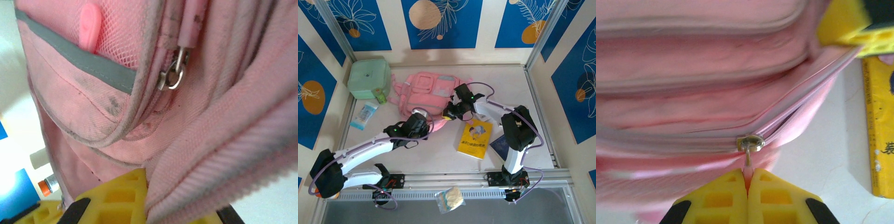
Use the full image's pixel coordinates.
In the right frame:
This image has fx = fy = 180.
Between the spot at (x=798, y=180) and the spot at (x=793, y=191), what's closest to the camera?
the spot at (x=793, y=191)
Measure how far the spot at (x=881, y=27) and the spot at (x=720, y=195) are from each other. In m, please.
0.116 meters
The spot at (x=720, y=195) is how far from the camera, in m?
0.071 meters
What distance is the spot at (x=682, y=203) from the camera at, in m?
0.061 meters
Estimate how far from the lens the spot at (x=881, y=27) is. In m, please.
0.097 meters
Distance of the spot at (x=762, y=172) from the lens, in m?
0.087 meters
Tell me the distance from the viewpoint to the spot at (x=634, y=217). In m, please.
0.168 meters
